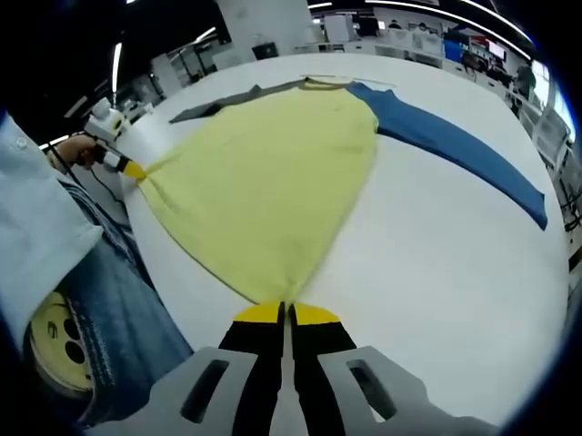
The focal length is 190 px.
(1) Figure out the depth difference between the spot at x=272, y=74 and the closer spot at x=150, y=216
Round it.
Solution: 36 cm.
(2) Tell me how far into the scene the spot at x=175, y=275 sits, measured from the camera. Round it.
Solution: 15 cm.
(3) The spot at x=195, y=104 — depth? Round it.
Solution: 57 cm.
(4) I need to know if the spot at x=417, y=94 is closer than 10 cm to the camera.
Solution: No.
